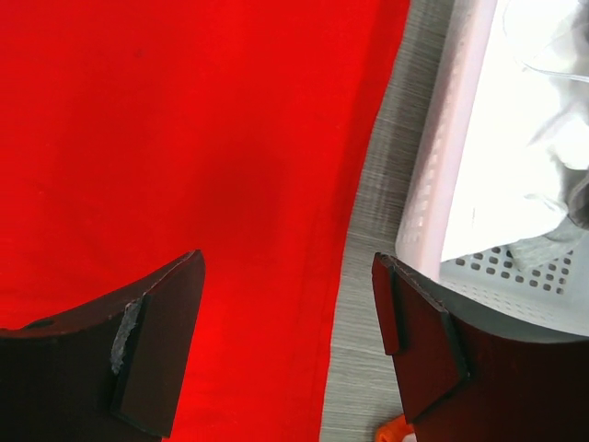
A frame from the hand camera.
The sideways direction that takes the gripper away from the white basket seen at x=548, y=295 is left.
The cloth seen at x=170, y=128, as compared with the white basket seen at x=548, y=295, is found further to the left in the image.
Toward the cloth seen at x=170, y=128, the white basket seen at x=548, y=295 must move in the image in this vertical direction: up.
